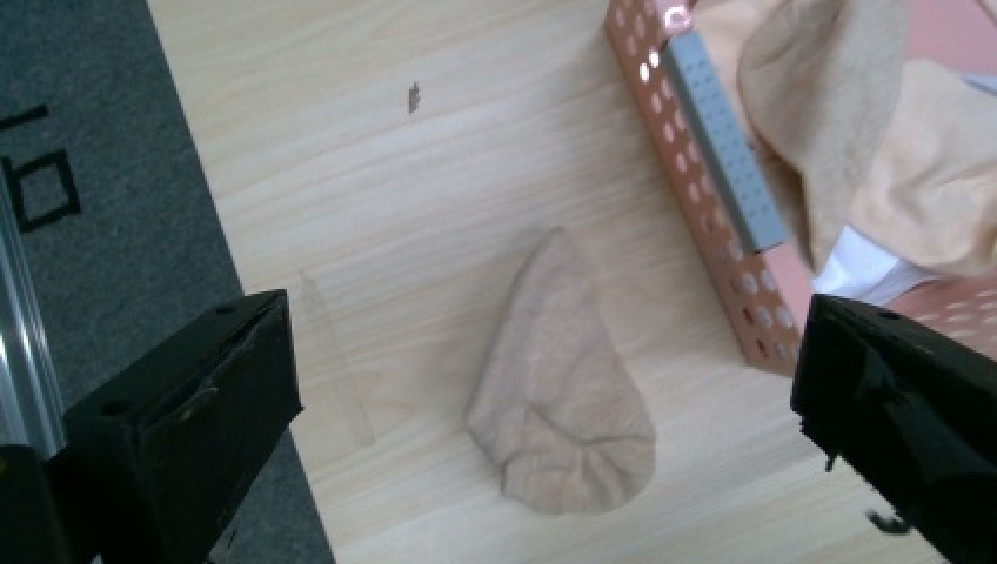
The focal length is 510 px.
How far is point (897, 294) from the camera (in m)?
0.240
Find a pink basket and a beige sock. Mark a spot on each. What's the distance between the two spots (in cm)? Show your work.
Pink basket: pixel (937, 299), depth ≈ 23.6 cm
Beige sock: pixel (558, 421), depth ≈ 24.3 cm
Difference in the image plane ≈ 18.5 cm
Depth difference = 24.3 − 23.6 = 0.7 cm
Distance = √(difference in the image plane² + depth difference²) = √(18.5² + 0.7²) = 18.5 cm
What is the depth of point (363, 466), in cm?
24.1
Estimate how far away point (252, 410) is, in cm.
7.6
